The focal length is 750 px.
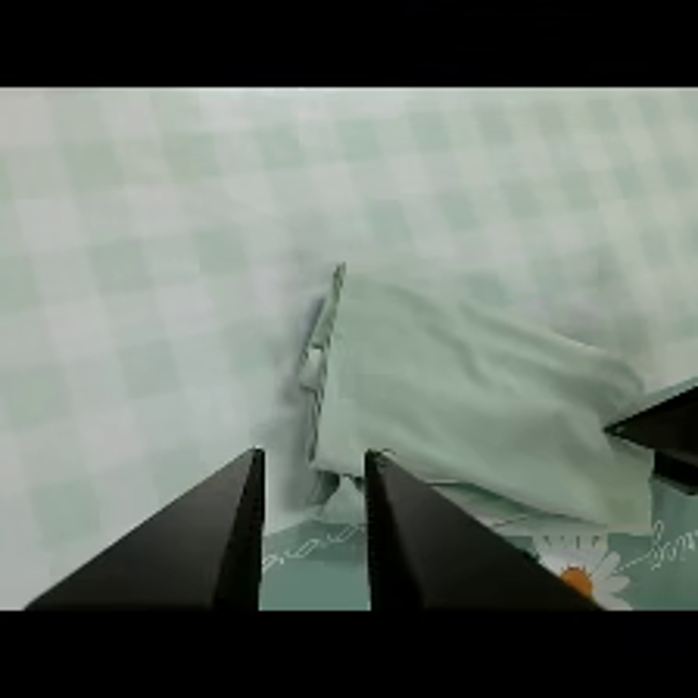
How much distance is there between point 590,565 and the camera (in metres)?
0.638

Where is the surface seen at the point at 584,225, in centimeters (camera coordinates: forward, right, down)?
(73.6, 25.4, -13.3)

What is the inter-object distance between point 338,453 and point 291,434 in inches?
1.47

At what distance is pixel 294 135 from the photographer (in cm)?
61.9

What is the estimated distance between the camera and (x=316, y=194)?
614 millimetres

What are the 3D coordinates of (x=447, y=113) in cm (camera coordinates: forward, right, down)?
(69.5, 11.3, -23.0)

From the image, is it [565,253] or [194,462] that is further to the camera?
[565,253]

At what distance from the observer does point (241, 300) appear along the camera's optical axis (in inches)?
22.20

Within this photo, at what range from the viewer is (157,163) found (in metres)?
0.562

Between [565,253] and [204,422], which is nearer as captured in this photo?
[204,422]

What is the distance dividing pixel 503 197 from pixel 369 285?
179 millimetres

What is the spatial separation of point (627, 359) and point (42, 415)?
0.526m

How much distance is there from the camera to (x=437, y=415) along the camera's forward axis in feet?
2.009

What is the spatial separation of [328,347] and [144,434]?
6.10 inches

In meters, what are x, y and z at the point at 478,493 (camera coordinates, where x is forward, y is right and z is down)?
(0.603, 0.123, 0.107)

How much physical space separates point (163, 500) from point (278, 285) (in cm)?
18.5

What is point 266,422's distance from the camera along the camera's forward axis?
0.549 m

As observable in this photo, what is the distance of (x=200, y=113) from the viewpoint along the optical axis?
0.588 meters

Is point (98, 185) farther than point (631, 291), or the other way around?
point (631, 291)

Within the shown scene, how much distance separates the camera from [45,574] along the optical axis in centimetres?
46.4

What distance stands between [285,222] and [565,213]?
299 millimetres
